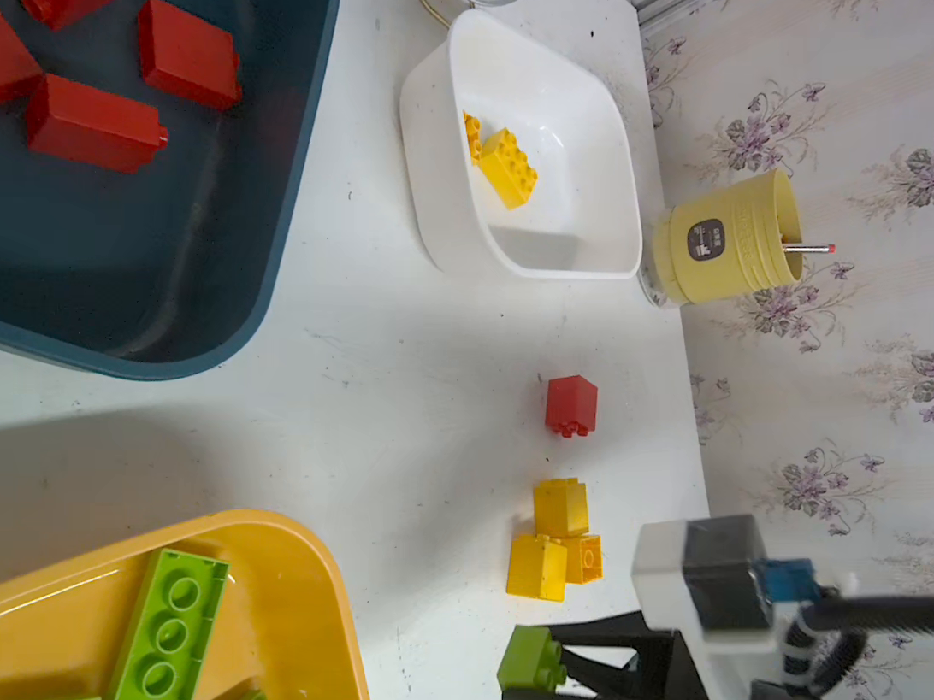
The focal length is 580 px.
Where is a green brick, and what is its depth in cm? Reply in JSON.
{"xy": [155, 683], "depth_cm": 24.2}
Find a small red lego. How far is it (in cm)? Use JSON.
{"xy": [189, 56], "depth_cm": 27.1}
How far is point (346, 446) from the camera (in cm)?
33.9
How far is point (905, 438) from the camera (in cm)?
71.6
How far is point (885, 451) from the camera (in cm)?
73.1
